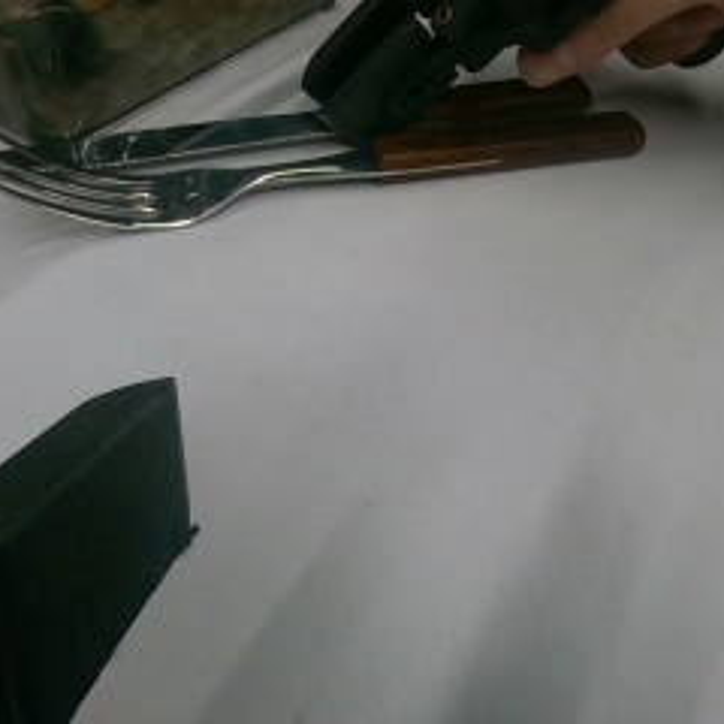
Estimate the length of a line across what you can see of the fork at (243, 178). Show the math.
Actual span: about 18.9 cm
Opposite edges: (0, 192), (608, 158)
Span in pixels = sqrt((608 - 0)^2 + (192 - 158)^2) = 609 px
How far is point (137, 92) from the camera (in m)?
0.20
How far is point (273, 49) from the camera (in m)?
0.24
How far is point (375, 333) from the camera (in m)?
0.16
